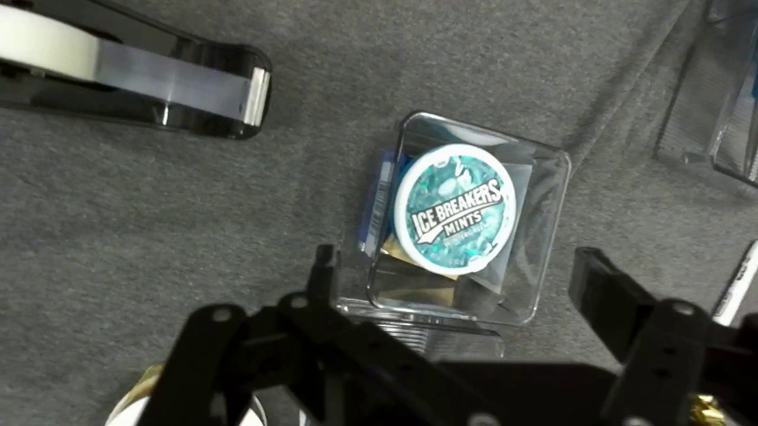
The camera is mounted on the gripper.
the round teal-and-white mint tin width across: 70 mm
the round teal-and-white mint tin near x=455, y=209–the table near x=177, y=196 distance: 163 mm
